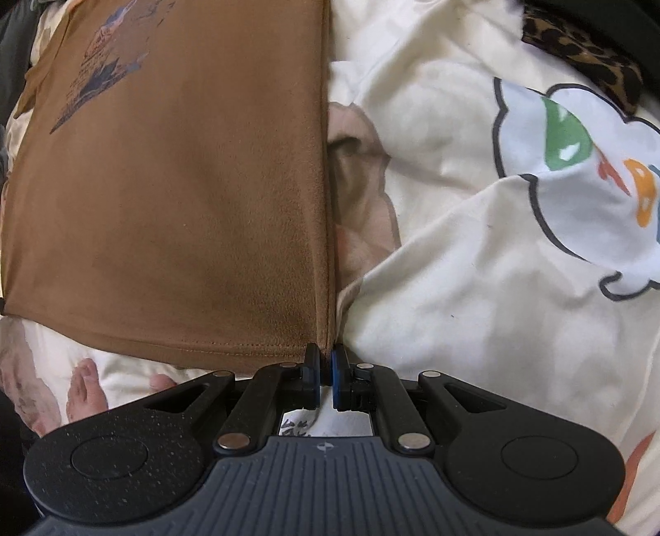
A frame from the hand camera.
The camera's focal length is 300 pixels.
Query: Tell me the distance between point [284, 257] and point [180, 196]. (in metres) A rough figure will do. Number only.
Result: 0.07
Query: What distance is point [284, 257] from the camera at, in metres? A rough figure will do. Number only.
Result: 0.14
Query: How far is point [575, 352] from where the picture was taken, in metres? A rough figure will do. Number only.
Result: 0.11
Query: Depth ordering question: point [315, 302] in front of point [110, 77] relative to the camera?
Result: Yes.
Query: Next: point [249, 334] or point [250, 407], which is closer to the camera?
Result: point [250, 407]
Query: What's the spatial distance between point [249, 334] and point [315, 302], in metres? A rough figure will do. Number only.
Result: 0.04
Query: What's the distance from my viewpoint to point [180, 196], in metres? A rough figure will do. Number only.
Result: 0.15
